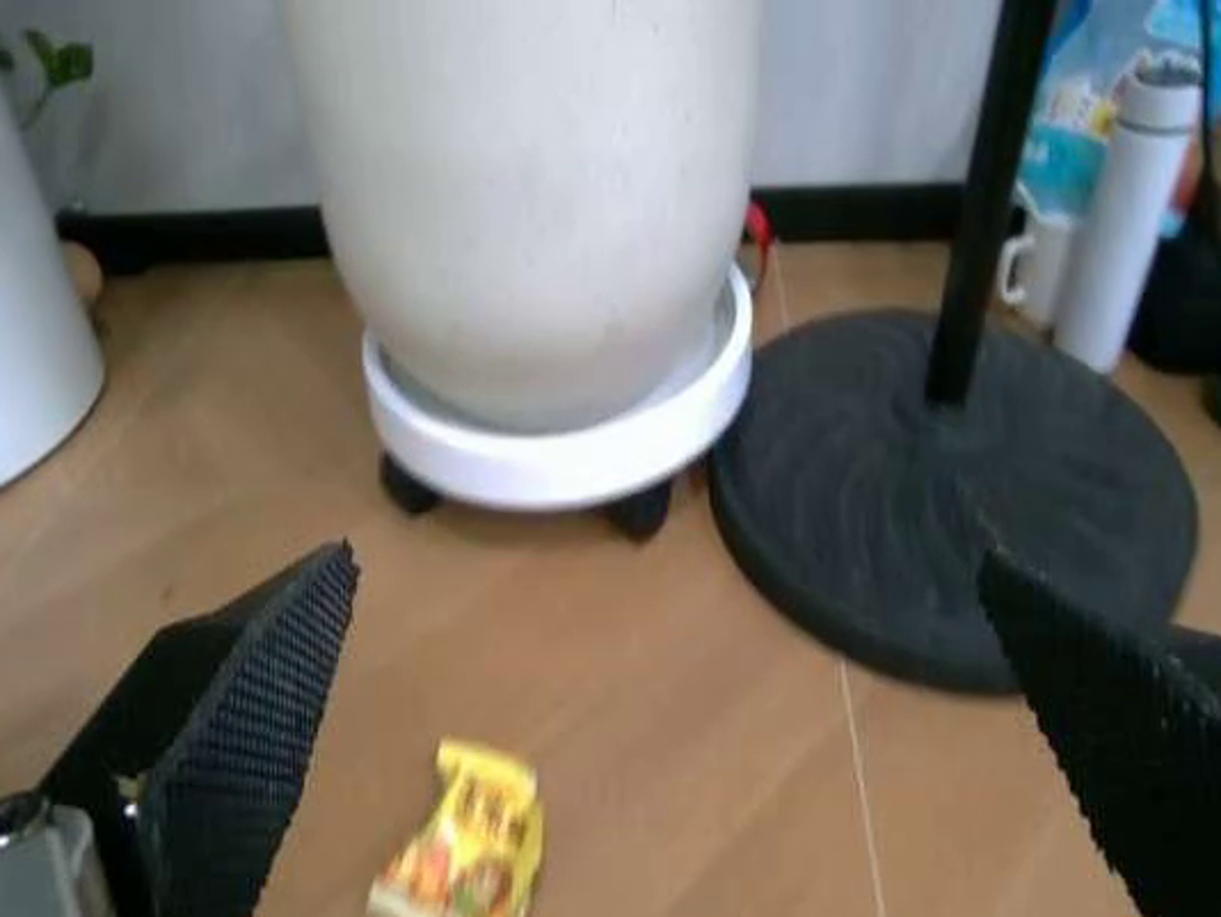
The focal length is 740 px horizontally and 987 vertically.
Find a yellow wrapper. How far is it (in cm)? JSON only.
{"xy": [465, 860], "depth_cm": 50.0}
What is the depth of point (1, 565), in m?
0.75
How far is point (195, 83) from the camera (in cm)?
103.8
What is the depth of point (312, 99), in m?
0.56
